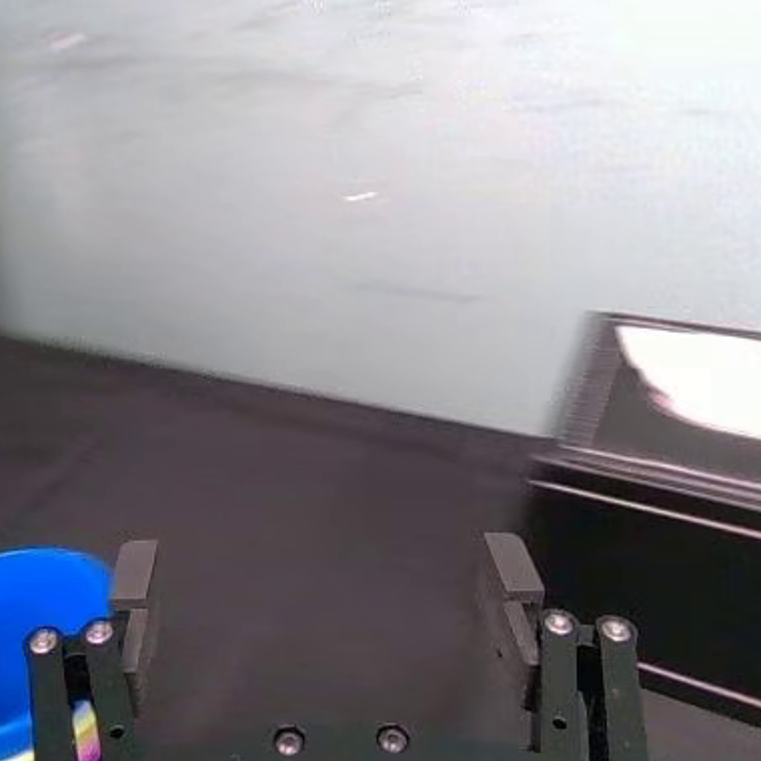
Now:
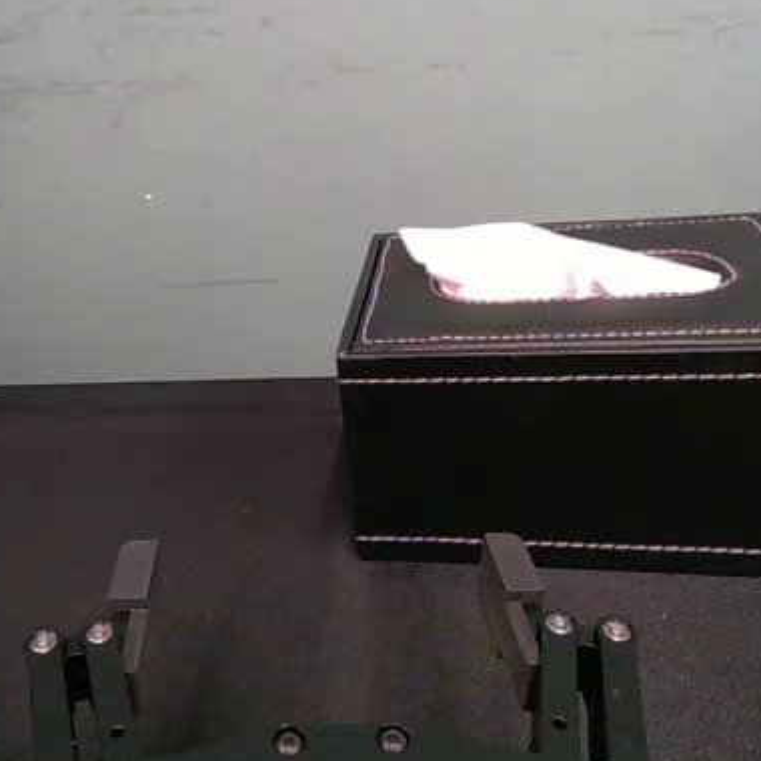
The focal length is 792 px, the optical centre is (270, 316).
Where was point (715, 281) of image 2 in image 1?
out of view
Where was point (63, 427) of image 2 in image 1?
[245, 428]
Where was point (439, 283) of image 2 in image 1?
[653, 392]
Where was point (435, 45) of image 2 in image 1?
[699, 88]
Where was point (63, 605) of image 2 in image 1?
[221, 615]
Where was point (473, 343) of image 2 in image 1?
[685, 479]
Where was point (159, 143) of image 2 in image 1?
[381, 146]
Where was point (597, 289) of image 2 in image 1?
out of view
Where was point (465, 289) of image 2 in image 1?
[686, 407]
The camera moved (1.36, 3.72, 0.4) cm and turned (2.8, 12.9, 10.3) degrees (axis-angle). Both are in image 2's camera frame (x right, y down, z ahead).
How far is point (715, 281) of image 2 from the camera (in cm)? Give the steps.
In image 1: out of view, so can't triangulate
Depth: about 29.1 cm
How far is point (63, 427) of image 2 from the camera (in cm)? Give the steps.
In image 1: (245, 428)
Lens distortion: small
Without the rotation = (245, 428) rotated by (-2.8, -12.9, -10.3) degrees = (87, 491)
Parallax in y = 491 - 427 = 64 px
Pixels from centre = 491 - 316 = 175 px
Depth = (focal length * move down - pixels from centre * move ahead) / parallax = (792 * 3.72 - 175 * 0.4) / 64 = (2946.24 - 70) / 64 = 2876.24 / 64 = 44.9 cm
